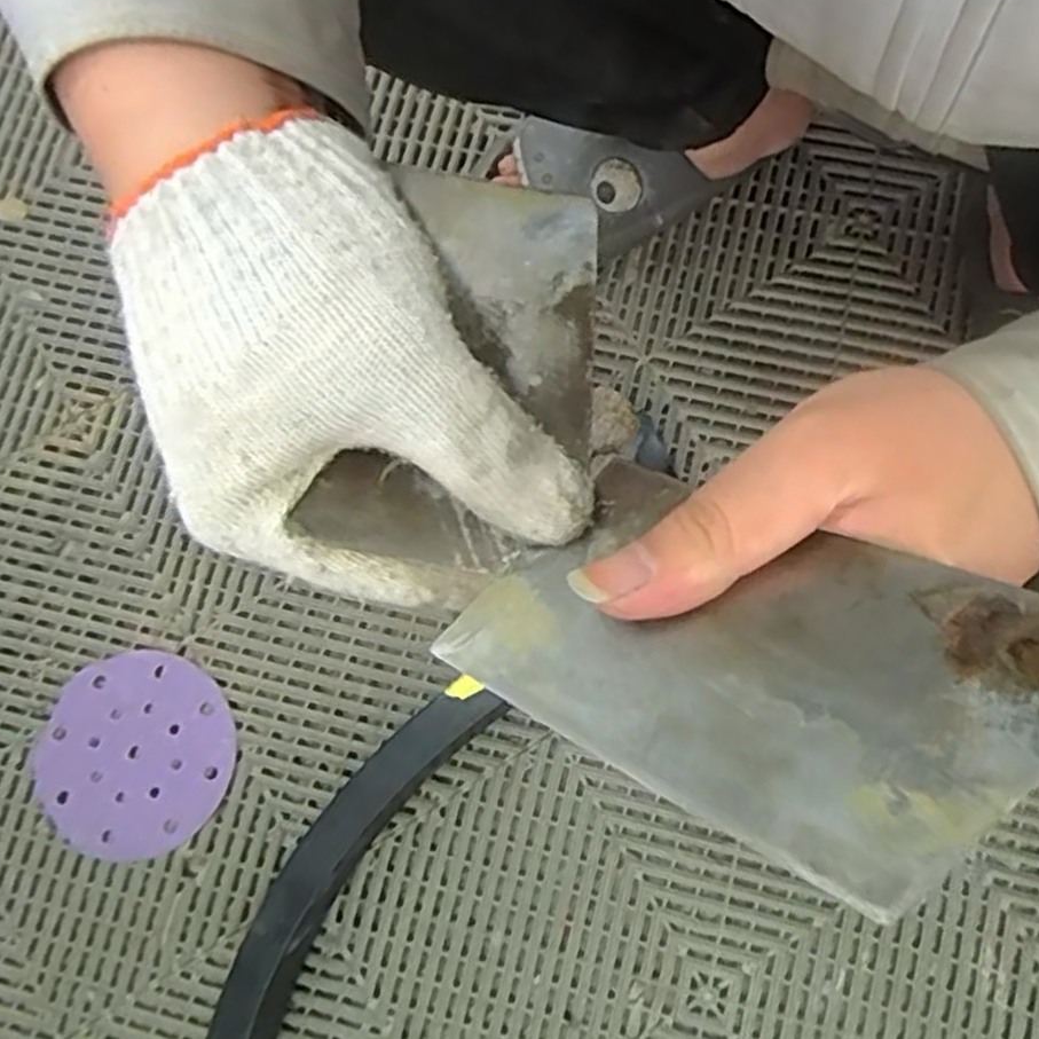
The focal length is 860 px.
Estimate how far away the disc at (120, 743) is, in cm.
62.0
